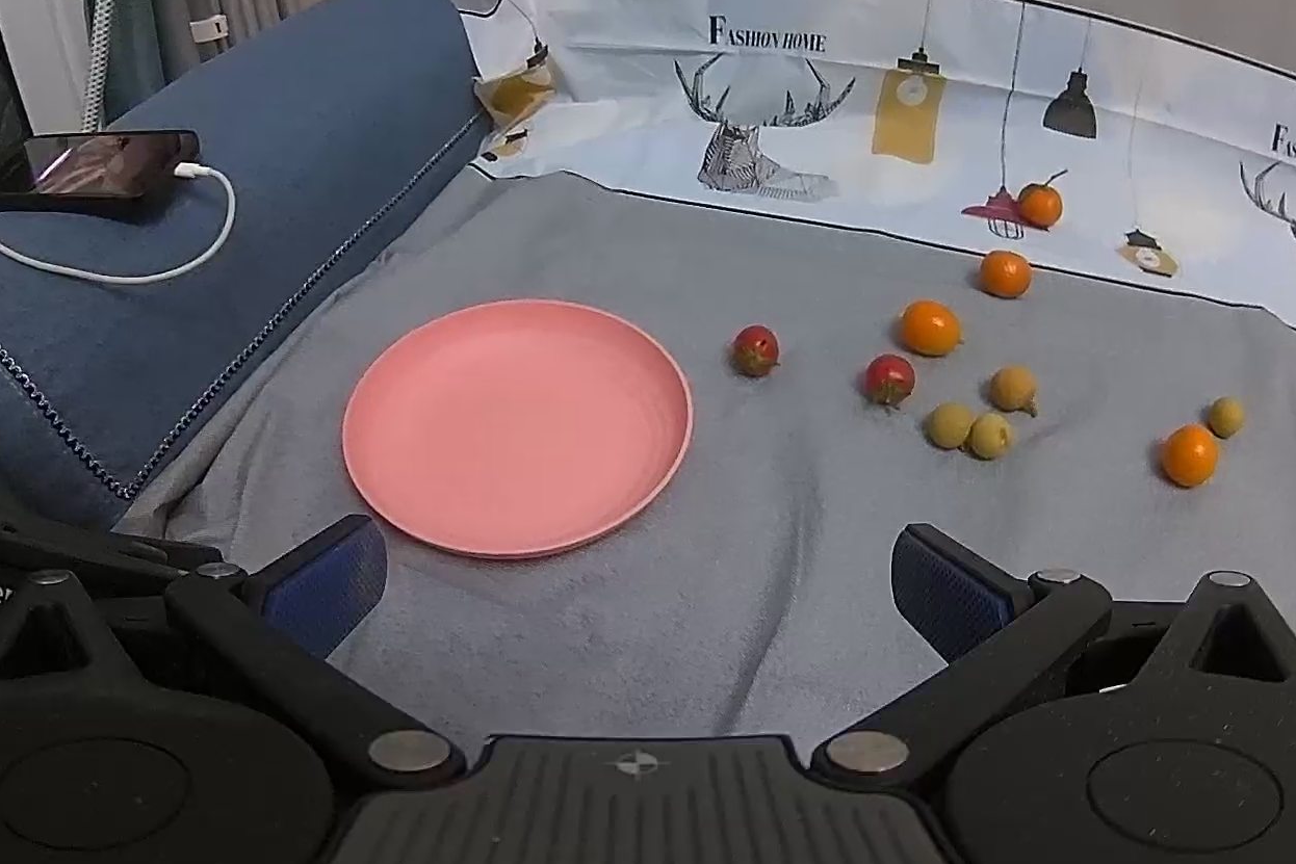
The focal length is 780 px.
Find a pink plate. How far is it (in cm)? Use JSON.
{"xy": [518, 427], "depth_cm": 44.9}
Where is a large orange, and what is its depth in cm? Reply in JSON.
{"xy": [928, 329], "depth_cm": 49.1}
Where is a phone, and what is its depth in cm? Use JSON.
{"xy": [119, 169], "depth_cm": 37.7}
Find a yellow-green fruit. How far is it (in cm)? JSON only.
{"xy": [951, 423], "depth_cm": 43.2}
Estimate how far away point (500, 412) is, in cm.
45.8
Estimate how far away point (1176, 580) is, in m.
0.35
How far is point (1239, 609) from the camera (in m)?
0.07
